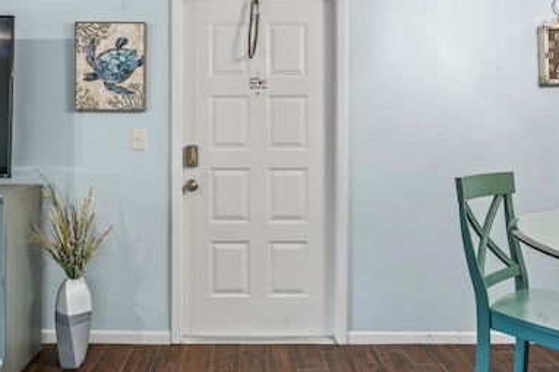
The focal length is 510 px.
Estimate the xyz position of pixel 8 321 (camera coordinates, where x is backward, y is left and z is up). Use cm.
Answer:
(-238, 126, -62)

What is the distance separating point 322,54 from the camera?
2.87 m

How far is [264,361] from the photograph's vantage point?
2.72m

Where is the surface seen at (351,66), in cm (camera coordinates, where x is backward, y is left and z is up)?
(-283, -40, 67)

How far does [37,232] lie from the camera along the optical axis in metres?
2.65

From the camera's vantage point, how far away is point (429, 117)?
9.49ft

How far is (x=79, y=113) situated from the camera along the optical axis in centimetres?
278

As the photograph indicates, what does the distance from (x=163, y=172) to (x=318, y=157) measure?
0.88m

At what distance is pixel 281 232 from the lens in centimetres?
296

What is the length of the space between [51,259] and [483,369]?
2210 mm

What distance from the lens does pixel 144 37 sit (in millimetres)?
2739

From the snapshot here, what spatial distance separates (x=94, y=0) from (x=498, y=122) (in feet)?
7.73

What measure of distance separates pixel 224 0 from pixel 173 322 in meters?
1.82

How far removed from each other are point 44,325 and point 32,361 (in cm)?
24

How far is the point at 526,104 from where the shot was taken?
9.54 feet

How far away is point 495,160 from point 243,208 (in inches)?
56.5

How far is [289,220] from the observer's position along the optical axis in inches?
117

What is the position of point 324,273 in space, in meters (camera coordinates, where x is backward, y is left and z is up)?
(-3.00, -0.25, -0.49)
